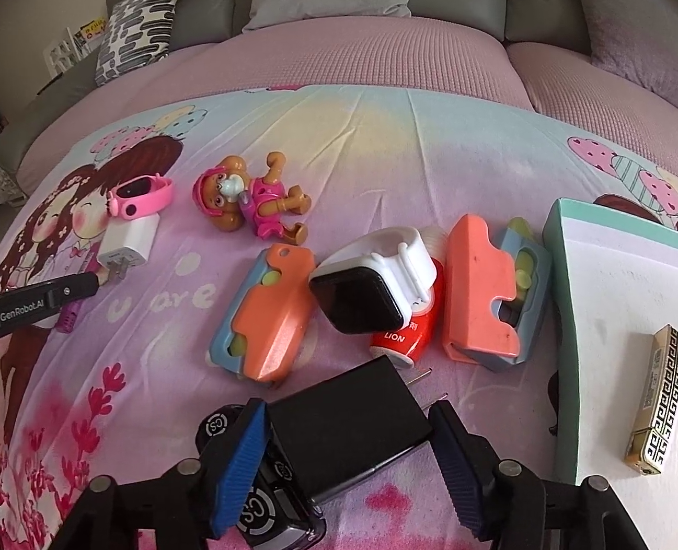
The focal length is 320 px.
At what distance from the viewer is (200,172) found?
244mm

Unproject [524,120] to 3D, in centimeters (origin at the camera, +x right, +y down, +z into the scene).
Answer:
(17.1, -15.4, 24.3)

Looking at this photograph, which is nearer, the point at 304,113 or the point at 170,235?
the point at 170,235

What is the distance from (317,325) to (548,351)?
0.117 metres

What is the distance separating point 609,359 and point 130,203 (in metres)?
0.304

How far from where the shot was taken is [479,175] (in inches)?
7.87

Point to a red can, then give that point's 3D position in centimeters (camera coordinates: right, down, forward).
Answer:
(403, 338), at (2.7, 2.6, 12.9)

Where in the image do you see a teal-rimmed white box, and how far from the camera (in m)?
(556,285), 0.133 m

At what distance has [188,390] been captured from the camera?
0.144 meters

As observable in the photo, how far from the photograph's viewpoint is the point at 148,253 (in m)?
0.201

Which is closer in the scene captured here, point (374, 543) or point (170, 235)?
point (374, 543)

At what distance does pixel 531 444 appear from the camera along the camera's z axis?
0.108 metres

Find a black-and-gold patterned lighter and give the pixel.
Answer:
(656, 396)

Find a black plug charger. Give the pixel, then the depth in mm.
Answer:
[351, 437], 94 mm

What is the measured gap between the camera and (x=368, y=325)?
0.127 meters

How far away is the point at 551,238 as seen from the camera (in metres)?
0.144

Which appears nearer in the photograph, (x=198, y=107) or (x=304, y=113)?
(x=304, y=113)

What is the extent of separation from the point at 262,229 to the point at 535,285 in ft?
0.477

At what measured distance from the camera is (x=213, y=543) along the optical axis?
97 millimetres

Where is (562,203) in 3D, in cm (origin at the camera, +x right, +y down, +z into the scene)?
(12.1, -4.4, 14.2)

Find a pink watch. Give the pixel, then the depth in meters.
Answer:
(141, 196), 0.191 meters

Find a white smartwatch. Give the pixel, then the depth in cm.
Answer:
[366, 285], 11.6 cm

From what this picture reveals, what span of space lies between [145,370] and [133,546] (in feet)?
0.405
